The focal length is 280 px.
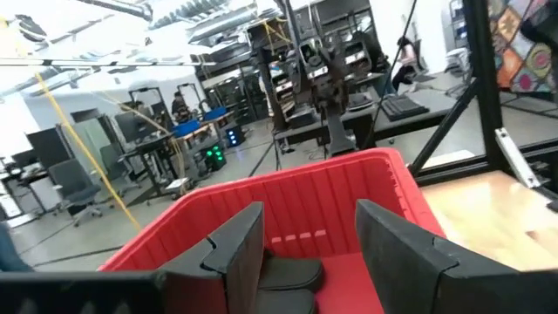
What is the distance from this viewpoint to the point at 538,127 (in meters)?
2.69

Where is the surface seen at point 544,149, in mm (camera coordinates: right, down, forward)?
(649, -25, 688)

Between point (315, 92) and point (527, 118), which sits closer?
point (315, 92)

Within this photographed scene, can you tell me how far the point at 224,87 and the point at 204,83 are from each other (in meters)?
0.42

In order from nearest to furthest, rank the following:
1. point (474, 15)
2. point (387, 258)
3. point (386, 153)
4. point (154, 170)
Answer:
point (387, 258) < point (386, 153) < point (474, 15) < point (154, 170)

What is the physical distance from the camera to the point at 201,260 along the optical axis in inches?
2.43

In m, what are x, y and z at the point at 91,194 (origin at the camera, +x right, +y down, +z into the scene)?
(-3.239, 0.582, 4.765)

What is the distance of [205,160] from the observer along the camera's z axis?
16.919 ft

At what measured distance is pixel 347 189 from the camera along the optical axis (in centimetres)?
53.7

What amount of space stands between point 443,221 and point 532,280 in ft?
2.09

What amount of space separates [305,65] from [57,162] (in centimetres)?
560.8

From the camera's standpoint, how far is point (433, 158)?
0.88m

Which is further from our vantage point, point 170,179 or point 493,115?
point 170,179

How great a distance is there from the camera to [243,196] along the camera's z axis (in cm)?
58.7

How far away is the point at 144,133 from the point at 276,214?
14.005 ft

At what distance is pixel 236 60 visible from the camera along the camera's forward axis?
5.88 m

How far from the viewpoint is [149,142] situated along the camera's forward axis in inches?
165.98
